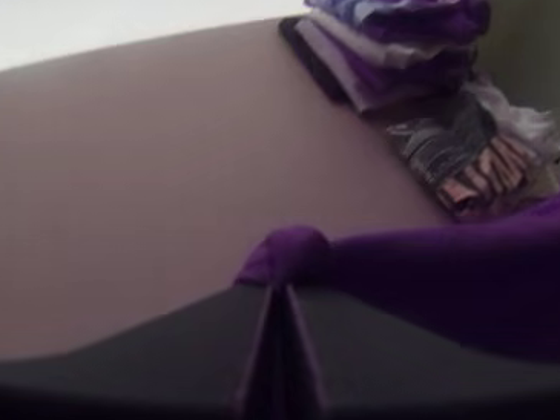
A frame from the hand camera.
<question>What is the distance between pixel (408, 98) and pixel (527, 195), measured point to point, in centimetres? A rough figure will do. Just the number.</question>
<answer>24</answer>
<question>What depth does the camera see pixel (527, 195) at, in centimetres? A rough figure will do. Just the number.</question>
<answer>75</answer>
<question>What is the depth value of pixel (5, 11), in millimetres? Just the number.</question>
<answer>651</answer>
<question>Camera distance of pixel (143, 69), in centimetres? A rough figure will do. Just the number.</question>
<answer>67</answer>
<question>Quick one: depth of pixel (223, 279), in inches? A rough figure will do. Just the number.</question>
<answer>21</answer>
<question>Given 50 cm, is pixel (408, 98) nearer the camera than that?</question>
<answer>no</answer>
